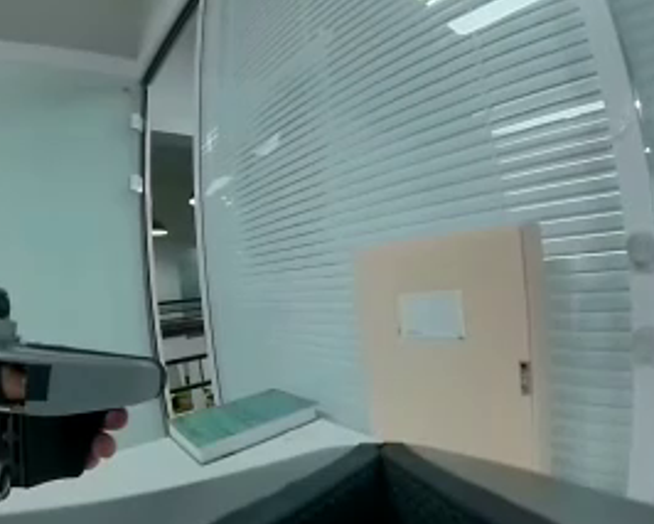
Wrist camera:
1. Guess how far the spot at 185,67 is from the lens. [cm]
Depth: 171.8 cm.
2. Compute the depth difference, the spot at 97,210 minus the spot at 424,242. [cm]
By about 135.4 cm.
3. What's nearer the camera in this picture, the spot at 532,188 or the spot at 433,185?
The closer one is the spot at 532,188.
